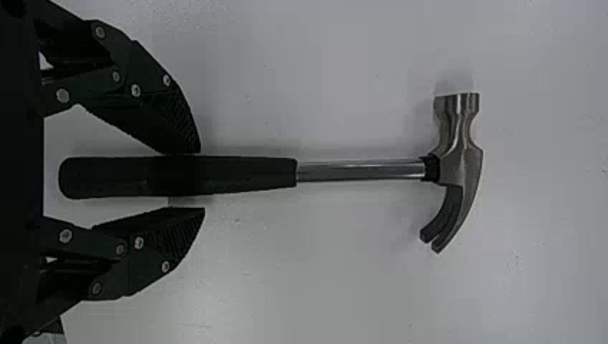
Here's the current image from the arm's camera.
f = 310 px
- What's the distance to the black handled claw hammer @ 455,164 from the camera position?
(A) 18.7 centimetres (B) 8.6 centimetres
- (A)
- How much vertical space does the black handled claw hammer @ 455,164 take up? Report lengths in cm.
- 2.1 centimetres
